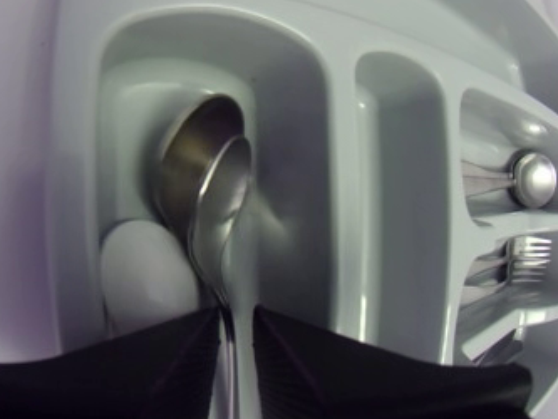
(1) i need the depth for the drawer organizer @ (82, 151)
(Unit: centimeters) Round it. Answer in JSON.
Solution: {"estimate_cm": 7}
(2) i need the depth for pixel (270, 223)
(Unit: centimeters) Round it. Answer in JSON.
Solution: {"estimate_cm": 11}
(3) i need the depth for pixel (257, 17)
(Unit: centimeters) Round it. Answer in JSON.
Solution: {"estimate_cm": 8}
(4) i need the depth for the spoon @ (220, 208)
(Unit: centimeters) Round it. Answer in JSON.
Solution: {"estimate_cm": 10}
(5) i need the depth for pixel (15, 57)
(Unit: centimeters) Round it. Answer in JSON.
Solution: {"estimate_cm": 8}
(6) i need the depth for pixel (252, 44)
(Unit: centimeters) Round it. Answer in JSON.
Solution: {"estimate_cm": 9}
